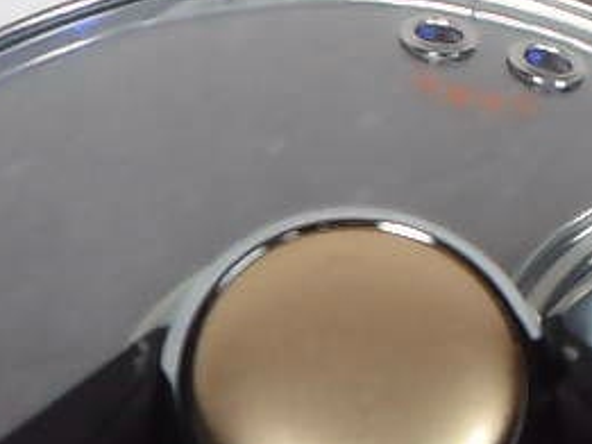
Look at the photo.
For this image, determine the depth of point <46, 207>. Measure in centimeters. 18.5 cm
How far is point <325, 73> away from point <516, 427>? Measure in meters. 0.109 m
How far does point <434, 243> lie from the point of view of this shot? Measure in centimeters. 12.3 cm
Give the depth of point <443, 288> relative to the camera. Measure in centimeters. 11.9 cm
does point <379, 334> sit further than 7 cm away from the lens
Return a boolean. true
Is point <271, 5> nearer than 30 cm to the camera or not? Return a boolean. true
